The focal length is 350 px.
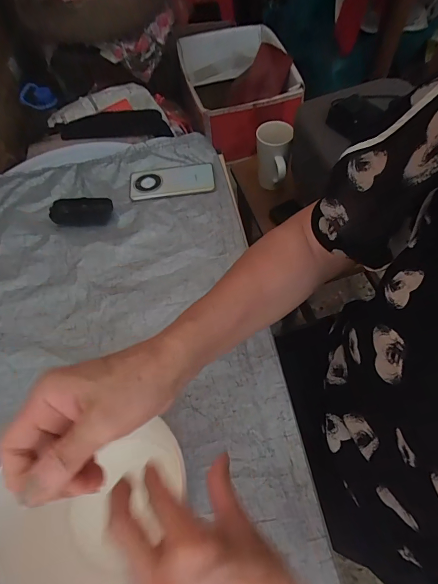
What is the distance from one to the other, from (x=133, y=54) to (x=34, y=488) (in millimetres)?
1293

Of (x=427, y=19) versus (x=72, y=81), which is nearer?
(x=72, y=81)

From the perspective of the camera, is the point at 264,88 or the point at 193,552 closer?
the point at 193,552

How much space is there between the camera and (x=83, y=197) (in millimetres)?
647

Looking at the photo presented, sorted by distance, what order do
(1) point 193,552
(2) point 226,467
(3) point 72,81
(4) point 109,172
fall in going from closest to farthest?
(1) point 193,552 < (2) point 226,467 < (4) point 109,172 < (3) point 72,81

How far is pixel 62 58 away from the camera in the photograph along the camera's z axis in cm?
106.3

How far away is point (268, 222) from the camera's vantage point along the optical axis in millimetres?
844

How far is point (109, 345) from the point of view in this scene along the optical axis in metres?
0.51

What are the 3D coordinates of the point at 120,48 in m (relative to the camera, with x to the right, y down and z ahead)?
(-0.308, -0.759, 1.094)

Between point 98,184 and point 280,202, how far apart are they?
0.43 metres

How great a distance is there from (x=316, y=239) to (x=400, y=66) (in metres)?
1.63

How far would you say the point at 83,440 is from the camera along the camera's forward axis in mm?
219

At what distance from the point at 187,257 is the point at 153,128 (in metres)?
0.60

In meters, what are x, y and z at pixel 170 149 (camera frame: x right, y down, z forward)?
(-0.099, -0.290, 0.716)

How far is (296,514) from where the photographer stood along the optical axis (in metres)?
0.39

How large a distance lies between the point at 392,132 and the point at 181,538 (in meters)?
0.33

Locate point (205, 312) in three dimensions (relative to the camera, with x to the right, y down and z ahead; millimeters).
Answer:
(-11, 16, 286)

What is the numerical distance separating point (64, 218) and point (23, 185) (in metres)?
0.14

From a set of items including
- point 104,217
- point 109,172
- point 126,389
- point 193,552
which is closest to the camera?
point 193,552

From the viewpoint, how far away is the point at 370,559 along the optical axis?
41.1 cm

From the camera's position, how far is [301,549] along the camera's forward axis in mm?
369

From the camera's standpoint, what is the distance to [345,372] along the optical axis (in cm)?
42.4

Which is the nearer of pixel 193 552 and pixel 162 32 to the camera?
pixel 193 552
